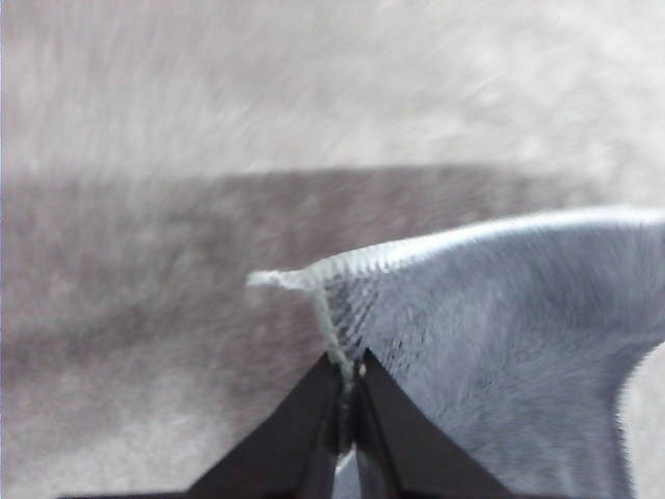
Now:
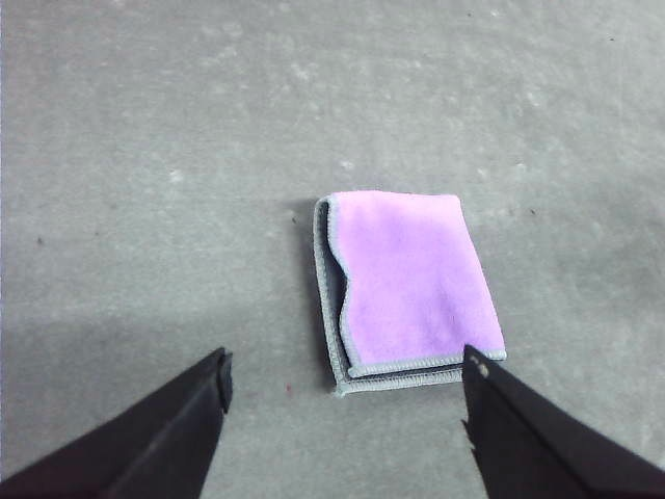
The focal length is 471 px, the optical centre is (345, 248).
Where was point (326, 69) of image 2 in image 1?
[285, 174]
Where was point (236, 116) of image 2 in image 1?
[39, 406]
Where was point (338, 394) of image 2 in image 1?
out of view
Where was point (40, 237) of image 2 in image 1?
out of view
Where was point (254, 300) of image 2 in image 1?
out of view
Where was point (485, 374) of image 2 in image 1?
on the gripper
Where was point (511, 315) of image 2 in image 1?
out of view
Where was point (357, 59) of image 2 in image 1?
[350, 133]
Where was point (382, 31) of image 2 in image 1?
[399, 46]
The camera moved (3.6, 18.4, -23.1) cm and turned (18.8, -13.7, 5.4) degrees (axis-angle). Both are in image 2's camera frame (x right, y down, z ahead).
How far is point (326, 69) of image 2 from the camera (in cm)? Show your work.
Match in image 1: (285, 174)
Lens distortion: small
Corrected for the turn = (285, 174) rotated by (-18.8, 13.7, -5.4) degrees = (400, 331)
Shift in y = 331 - 69 = 262 px
Pixels from centre = 331 - 248 = 83 px
Depth = (focal length * move down - pixels from centre * move ahead) / shift = (471 * 18.4 - 83 * (-23.1)) / 262 = (8666.4 - (-1917.3)) / 262 = 10583.7 / 262 = 40.4 cm
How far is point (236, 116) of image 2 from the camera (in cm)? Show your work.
Match in image 1: (39, 406)
Lens distortion: small
Corrected for the turn = (39, 406) rotated by (-18.8, 13.7, -5.4) degrees = (165, 600)
Shift in y = 600 - 116 = 484 px
Pixels from centre = 600 - 248 = 352 px
Depth = (focal length * move down - pixels from centre * move ahead) / shift = (471 * 18.4 - 352 * (-23.1)) / 484 = (8666.4 - (-8131.2)) / 484 = 16797.6 / 484 = 34.7 cm
